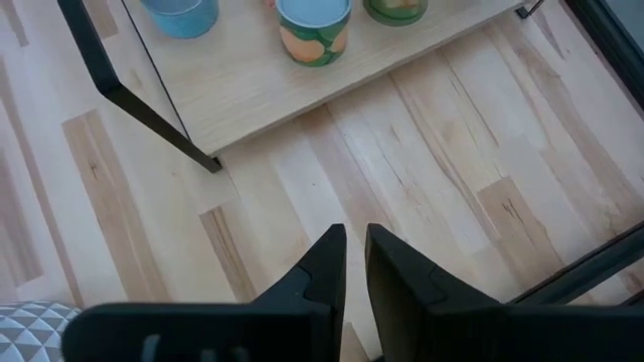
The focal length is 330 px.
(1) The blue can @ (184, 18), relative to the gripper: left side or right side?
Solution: left
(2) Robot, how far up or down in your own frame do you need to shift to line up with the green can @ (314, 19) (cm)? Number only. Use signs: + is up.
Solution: 9
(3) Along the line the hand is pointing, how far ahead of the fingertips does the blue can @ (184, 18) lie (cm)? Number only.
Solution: 23
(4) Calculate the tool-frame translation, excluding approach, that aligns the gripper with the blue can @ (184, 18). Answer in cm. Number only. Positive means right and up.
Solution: [-14, 9]
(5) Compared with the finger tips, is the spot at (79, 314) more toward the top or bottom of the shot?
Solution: Bottom
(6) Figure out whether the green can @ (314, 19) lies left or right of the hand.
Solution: left
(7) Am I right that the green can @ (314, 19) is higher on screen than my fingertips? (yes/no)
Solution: Yes
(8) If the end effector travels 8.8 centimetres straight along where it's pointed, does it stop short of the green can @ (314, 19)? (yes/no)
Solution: Yes
